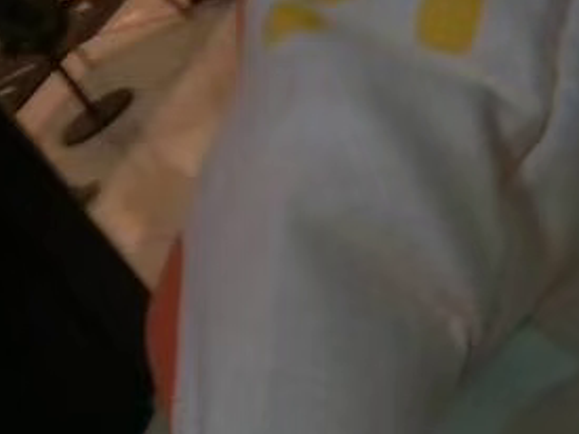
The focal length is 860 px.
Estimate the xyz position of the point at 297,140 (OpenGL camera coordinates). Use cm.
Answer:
(0.1, 0.8, -9.1)

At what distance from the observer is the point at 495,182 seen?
95 millimetres

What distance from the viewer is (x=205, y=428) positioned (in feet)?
0.24

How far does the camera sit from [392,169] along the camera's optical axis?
0.288 ft

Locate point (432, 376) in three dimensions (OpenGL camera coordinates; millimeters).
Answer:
(13, -14, -78)

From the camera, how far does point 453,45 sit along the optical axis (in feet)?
0.34

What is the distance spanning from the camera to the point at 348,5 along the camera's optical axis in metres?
0.11

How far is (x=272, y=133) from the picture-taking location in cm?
9.4

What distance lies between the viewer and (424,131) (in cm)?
9.4

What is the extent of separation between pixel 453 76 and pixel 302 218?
31 mm

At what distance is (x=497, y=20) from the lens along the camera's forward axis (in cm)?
10.4

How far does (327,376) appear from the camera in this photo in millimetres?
71

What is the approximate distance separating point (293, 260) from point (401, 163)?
17 millimetres

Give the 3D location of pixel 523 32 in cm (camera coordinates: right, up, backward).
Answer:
(2.6, 2.1, -10.3)
